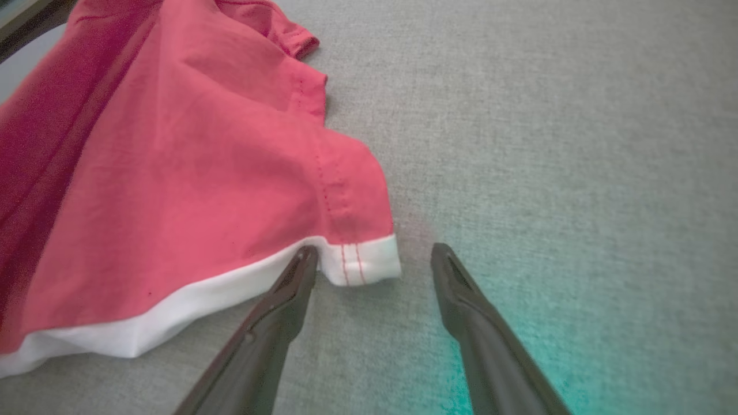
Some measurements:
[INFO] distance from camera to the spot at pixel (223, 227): 10.8 cm.
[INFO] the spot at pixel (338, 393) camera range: 9.4 cm.
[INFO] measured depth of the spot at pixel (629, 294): 9.0 cm.
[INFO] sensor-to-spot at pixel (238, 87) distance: 11.9 cm.
